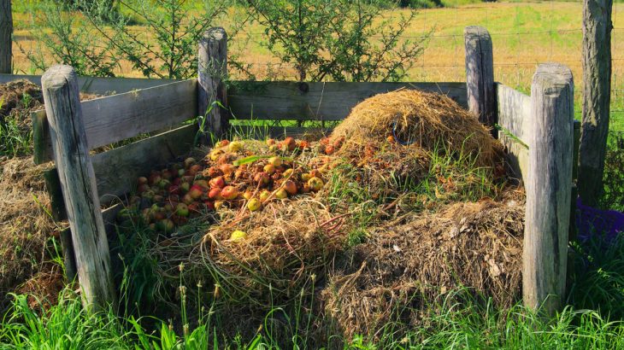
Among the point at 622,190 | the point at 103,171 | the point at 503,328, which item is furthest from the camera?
the point at 622,190

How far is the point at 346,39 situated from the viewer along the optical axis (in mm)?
5758

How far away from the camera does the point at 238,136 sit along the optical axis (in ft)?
18.0

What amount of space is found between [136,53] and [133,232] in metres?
2.47

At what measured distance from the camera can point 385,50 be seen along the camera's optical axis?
5.82 metres

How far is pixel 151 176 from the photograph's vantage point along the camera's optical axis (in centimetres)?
480

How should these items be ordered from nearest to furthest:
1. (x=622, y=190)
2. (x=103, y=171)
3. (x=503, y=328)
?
(x=503, y=328) < (x=103, y=171) < (x=622, y=190)

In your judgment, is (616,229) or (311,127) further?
(311,127)

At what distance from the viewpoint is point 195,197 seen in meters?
4.53

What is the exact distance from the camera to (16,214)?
4.28 m

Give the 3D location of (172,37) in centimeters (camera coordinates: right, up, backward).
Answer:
(-132, 129, -595)

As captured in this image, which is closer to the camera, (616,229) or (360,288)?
(360,288)

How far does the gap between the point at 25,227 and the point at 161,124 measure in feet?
4.40

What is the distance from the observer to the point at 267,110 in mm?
5652

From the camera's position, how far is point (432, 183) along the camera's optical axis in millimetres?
4492

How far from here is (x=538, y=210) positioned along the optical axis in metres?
3.55

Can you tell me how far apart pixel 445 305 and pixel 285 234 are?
1048mm

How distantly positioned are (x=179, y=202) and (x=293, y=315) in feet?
4.14

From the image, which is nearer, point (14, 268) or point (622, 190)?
point (14, 268)

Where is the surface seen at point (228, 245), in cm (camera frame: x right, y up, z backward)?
(-52, -44, -393)

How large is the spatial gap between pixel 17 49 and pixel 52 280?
19.1 metres

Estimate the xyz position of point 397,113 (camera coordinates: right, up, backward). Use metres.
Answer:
(0.64, 0.46, -4.73)

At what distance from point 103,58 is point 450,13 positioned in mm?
38189
